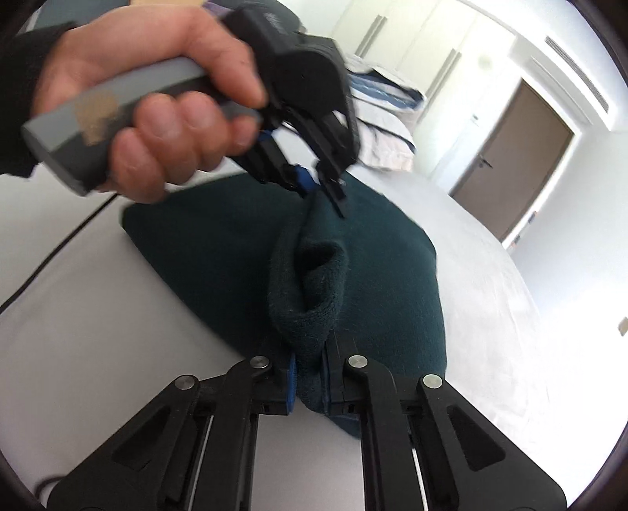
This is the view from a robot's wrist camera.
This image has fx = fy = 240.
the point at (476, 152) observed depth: 2.0 m
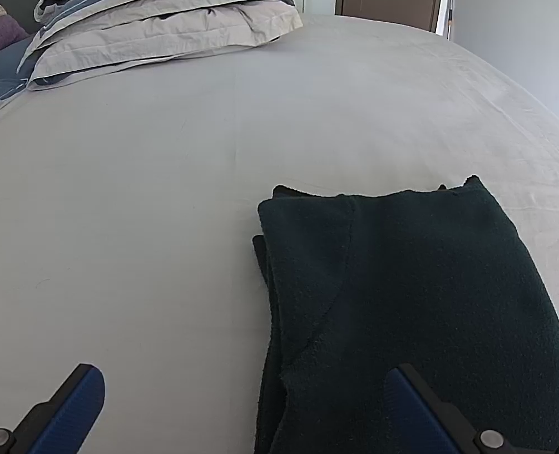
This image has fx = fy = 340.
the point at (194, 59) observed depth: 0.7 m
